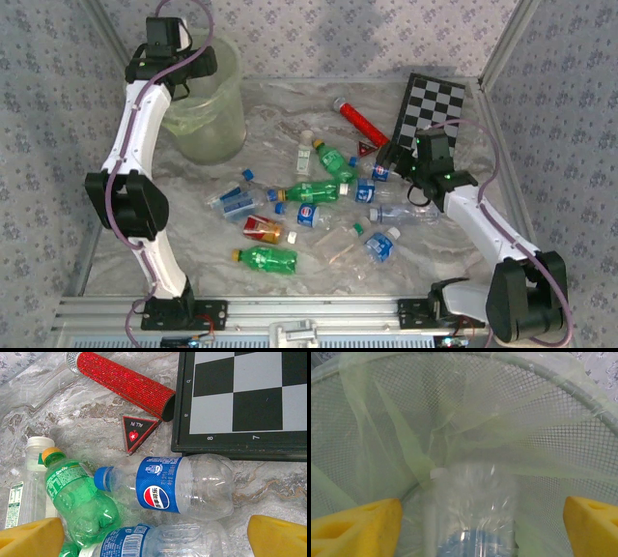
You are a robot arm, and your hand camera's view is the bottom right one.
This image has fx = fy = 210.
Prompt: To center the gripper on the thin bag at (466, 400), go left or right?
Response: Left, no doubt.

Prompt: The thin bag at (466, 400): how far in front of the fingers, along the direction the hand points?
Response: About 0.117 metres, forward only.

